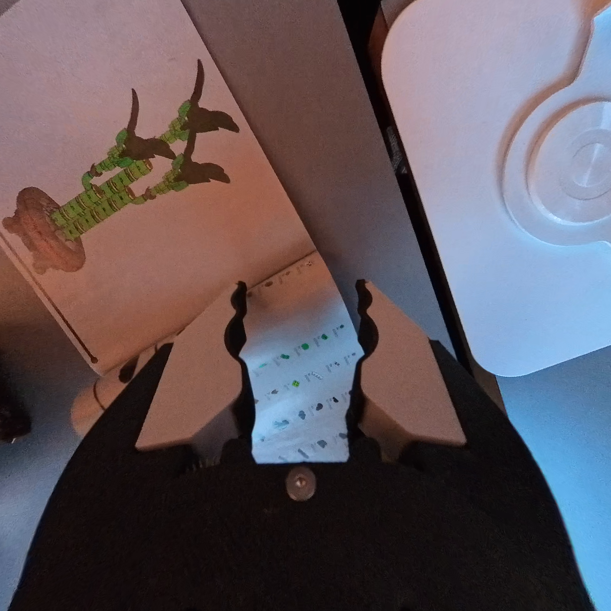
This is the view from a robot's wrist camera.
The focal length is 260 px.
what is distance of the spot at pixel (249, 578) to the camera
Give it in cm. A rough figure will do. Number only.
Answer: 4
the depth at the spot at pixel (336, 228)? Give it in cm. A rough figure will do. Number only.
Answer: 16
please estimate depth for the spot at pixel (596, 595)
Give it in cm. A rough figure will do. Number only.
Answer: 21
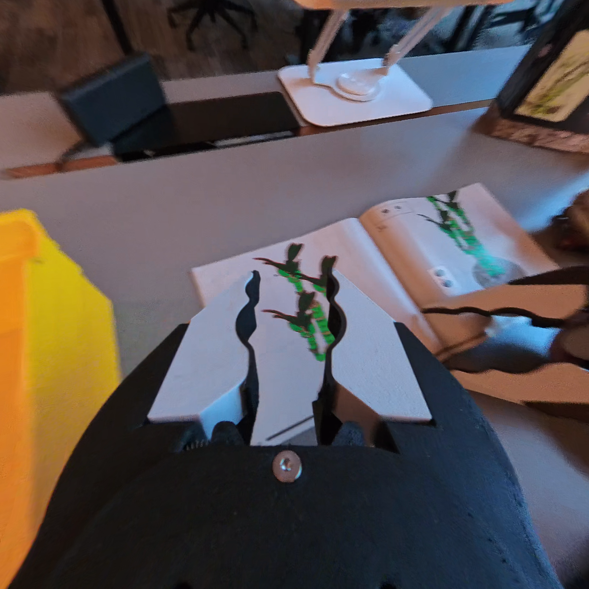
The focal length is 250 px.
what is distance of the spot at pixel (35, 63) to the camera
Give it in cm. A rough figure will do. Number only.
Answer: 158
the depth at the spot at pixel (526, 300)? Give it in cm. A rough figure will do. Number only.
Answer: 18
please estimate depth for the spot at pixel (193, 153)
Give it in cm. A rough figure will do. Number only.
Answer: 32
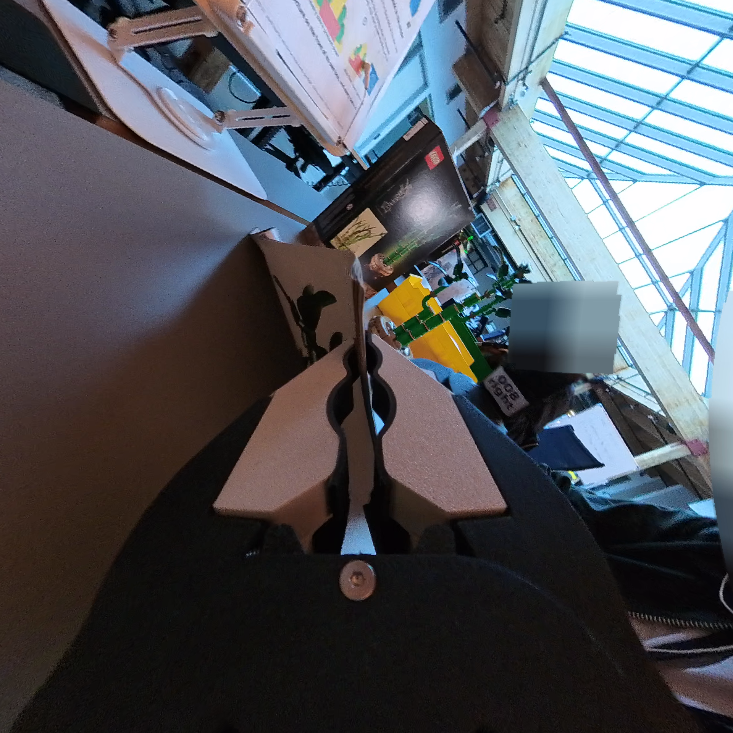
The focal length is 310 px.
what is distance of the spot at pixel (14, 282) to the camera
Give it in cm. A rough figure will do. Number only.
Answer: 15
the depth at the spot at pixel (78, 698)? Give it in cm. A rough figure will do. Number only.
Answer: 4
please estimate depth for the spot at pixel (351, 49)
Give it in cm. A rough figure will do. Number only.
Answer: 36
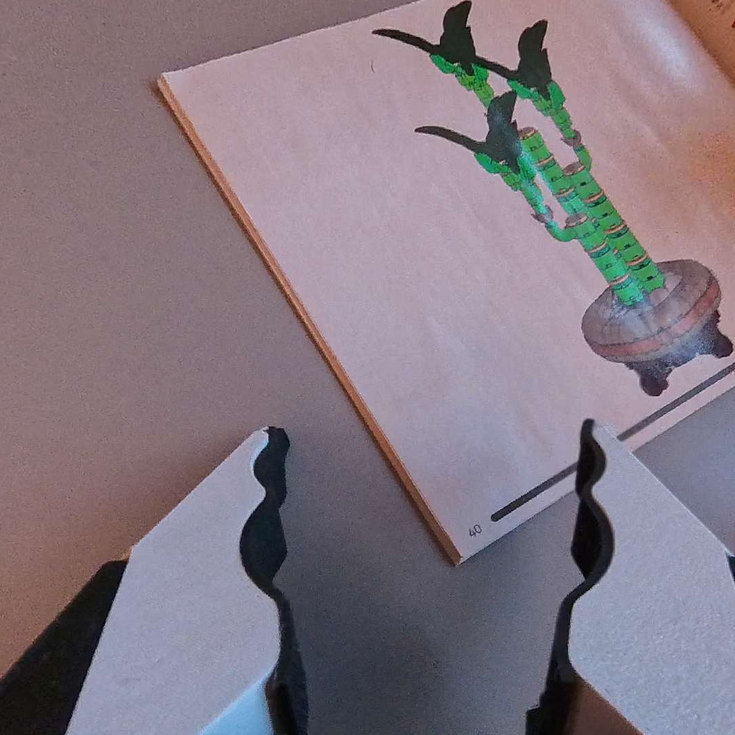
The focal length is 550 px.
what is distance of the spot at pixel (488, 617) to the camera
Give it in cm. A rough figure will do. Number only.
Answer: 14
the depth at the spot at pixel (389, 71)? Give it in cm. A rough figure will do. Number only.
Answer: 22
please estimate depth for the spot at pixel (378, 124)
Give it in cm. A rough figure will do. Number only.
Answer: 21
